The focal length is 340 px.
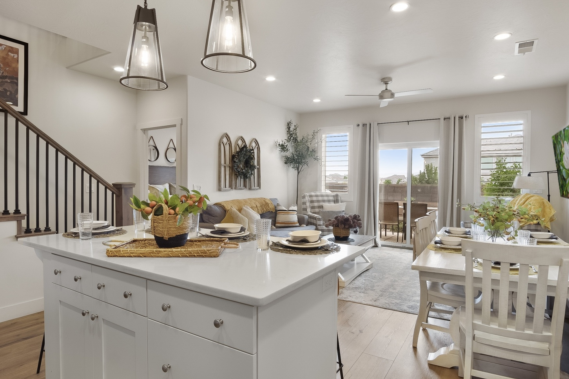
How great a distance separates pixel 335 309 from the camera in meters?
1.66

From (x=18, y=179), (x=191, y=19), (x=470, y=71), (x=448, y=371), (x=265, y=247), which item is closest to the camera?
(x=265, y=247)

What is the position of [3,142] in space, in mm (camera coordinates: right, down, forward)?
(-3037, -510, 3623)

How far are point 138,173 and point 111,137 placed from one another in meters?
0.64

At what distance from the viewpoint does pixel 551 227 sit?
522 centimetres

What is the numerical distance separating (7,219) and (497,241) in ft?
13.5

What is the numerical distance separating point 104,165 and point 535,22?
17.0 feet

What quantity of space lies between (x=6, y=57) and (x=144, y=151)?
1924mm

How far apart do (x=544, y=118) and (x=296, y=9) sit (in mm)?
4611

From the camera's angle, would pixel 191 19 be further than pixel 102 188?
No

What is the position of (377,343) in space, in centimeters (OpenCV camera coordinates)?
(72, 120, 268)

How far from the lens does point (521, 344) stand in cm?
175

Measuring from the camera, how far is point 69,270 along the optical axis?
1.74 m

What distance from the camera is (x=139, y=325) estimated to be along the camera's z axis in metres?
1.41

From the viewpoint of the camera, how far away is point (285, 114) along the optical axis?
6.91m

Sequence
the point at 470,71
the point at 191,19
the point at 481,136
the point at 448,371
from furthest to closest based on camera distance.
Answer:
the point at 481,136 > the point at 470,71 > the point at 191,19 > the point at 448,371

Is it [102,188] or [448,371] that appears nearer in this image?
[448,371]

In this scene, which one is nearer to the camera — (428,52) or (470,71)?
(428,52)

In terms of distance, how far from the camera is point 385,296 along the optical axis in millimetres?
3702

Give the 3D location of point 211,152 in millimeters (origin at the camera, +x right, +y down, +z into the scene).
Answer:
(-1076, -541, 5005)

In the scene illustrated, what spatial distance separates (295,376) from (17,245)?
9.81ft

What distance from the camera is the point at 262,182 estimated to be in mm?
6232

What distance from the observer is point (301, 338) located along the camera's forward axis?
1377 mm
